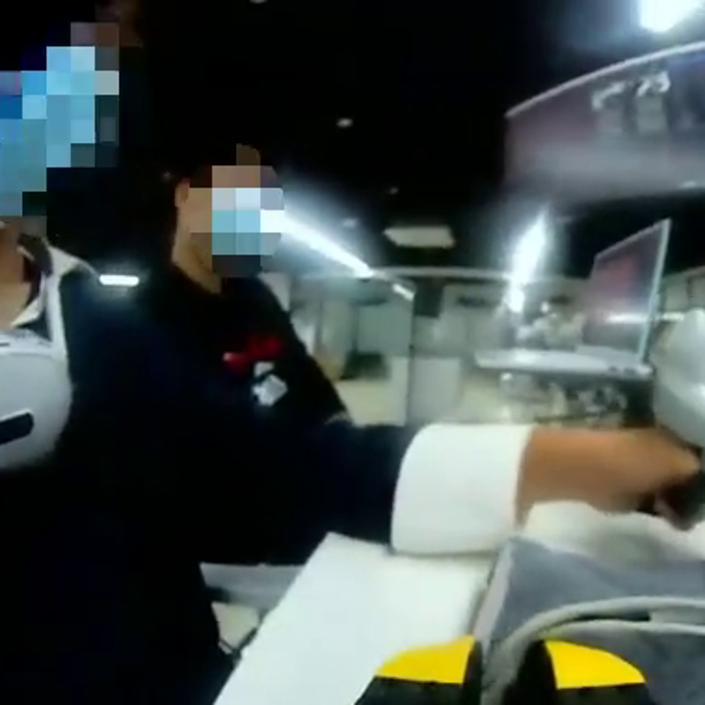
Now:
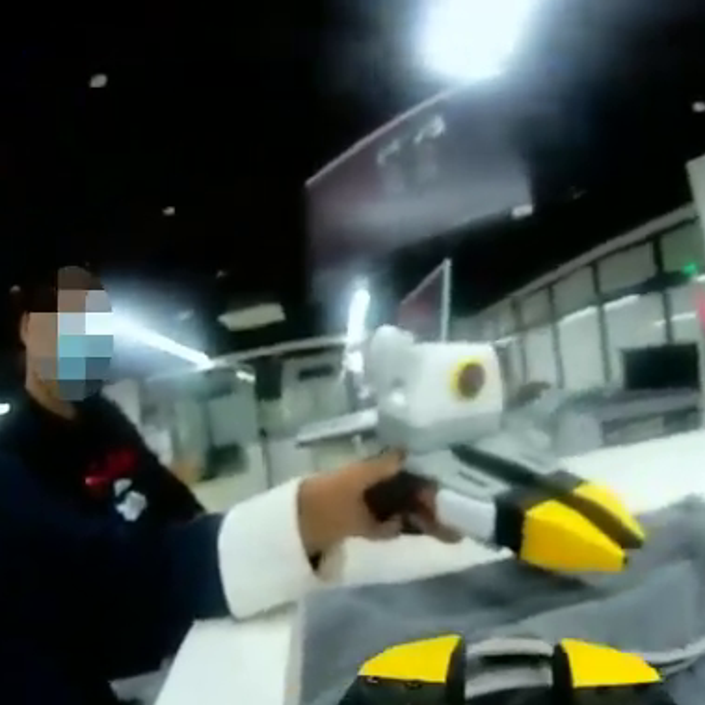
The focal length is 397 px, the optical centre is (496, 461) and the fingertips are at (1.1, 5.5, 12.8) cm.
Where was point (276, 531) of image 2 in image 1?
[486, 475]
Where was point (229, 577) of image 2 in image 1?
[405, 506]
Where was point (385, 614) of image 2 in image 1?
[609, 588]
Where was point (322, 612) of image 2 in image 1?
[531, 571]
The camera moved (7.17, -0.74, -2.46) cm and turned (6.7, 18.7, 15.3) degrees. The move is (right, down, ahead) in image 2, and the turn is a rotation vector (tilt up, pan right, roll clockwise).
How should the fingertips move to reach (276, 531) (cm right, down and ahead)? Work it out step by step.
Match in image 1: (486, 475)
Lens distortion: too large to triangulate
Depth by eye: about 25.6 cm
Right of the camera: about -16.2 cm
Down from the camera: about 5.1 cm
From the fingertips = (right, down, depth) - fingertips = (-16.2, 5.1, 25.6) - (1.1, 5.5, 12.8) = (-17.3, -0.4, 12.8) cm
Between the fingers? no
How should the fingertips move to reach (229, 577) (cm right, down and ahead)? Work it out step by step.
Match in image 1: (405, 506)
Lens distortion: too large to triangulate
Depth by eye: about 23.9 cm
Right of the camera: about -20.0 cm
Down from the camera: about 8.7 cm
From the fingertips = (right, down, depth) - fingertips = (-20.0, 8.7, 23.9) - (1.1, 5.5, 12.8) = (-21.1, 3.2, 11.1) cm
Between the fingers? no
